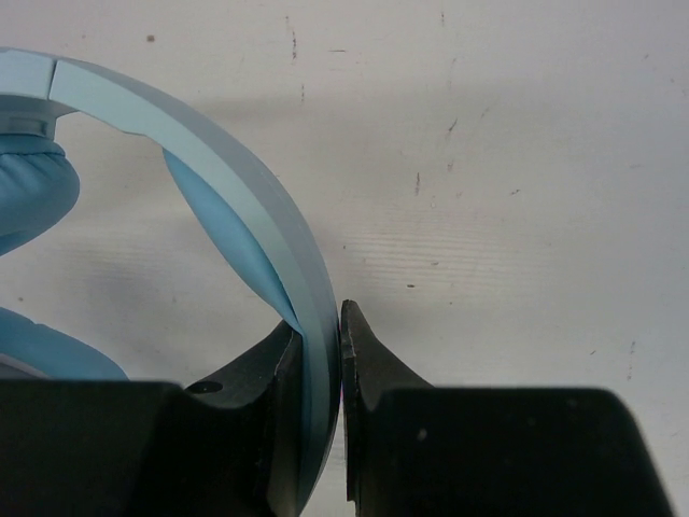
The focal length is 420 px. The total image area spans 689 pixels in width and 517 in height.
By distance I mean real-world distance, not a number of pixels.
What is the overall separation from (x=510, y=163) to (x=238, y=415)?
27.1cm

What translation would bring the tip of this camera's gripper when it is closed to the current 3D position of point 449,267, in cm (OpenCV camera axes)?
(7.5, -1.5, 12.7)

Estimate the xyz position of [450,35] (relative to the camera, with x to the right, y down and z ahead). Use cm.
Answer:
(7.3, -15.8, 28.7)

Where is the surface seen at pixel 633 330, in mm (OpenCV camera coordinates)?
(180, 41, 260)

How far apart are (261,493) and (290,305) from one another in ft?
0.153

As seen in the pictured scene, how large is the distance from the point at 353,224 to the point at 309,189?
40mm

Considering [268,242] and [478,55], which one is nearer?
[268,242]

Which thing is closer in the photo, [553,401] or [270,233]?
[553,401]

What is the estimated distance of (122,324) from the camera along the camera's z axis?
0.989 ft

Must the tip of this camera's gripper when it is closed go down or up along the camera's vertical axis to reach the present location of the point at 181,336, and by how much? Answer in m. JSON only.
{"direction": "down", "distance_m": 0.034}

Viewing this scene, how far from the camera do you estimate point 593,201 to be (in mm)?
268

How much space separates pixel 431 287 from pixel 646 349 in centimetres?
13.7

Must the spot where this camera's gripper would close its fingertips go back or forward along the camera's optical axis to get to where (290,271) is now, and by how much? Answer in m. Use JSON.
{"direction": "back", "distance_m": 0.046}

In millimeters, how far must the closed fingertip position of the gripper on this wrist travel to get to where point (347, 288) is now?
134

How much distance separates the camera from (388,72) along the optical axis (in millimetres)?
291

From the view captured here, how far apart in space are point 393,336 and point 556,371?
0.104 m

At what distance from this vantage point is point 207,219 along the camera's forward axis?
0.346ft

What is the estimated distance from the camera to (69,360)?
196mm

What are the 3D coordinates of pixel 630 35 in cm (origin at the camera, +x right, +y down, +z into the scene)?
(18.7, -15.0, 27.3)

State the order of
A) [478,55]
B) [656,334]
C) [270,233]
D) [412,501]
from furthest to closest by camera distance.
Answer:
[478,55] > [656,334] > [270,233] > [412,501]

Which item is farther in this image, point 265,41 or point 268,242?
point 265,41

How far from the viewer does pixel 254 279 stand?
0.349 feet

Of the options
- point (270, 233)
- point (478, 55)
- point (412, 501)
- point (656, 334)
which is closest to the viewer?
point (412, 501)

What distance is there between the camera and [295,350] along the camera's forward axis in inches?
4.07

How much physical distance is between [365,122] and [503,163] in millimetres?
96

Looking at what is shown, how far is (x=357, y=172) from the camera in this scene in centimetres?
28.8

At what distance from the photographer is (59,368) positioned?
0.191 metres
